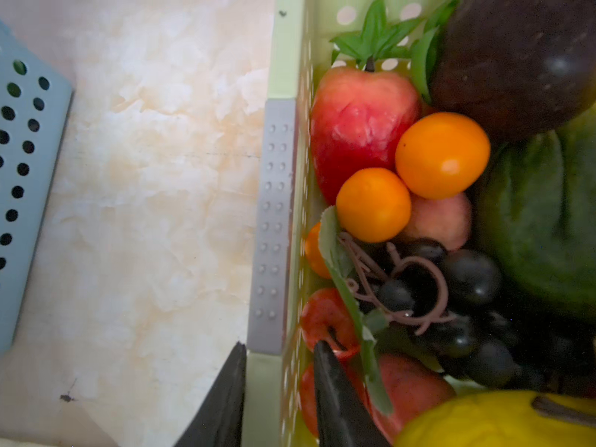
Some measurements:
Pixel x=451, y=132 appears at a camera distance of 10.1 centimeters.
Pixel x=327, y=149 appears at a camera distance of 12.7 centimeters.
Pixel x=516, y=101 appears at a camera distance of 8.9 centimeters.
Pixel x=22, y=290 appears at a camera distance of 16.2 centimeters.
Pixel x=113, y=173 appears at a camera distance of 17.5 centimeters.
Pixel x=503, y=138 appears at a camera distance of 10.4 centimeters.
